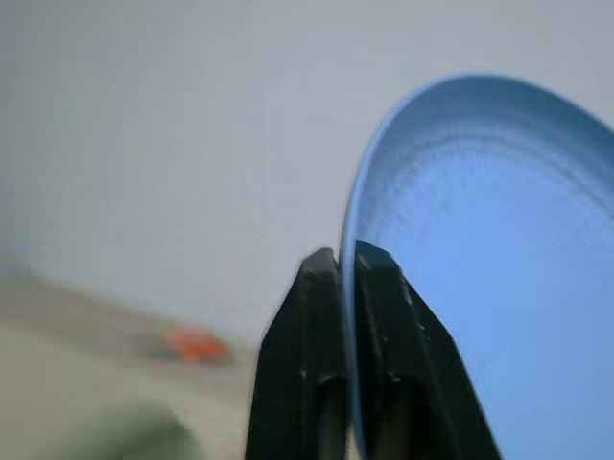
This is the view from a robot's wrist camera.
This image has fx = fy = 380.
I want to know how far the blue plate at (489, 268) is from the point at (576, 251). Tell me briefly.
Just about 5.2 cm.

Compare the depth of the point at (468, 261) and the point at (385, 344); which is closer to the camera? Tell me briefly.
The point at (385, 344), it seems.

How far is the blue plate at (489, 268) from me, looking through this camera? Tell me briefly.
Somewhere near 13.8 cm.

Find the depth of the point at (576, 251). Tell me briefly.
I'd estimate 15.9 cm.

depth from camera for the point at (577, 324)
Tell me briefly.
Close to 14.1 cm.

